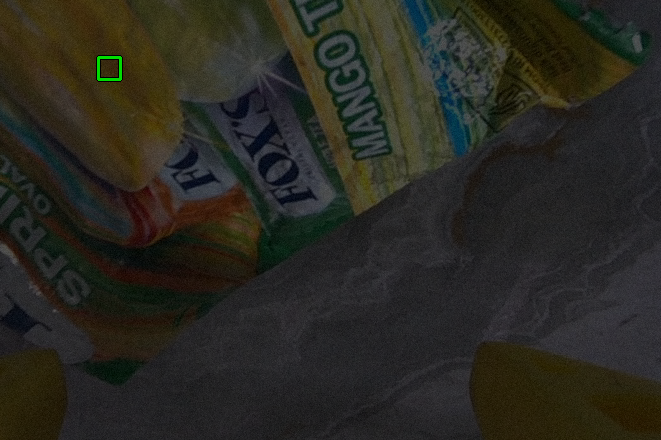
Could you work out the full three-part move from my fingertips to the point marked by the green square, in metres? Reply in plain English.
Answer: The end effector reaches the point marked by the green square with its fingertips after moving 0.02 meters to the left, 0.06 meters up and 0.01 meters forward.
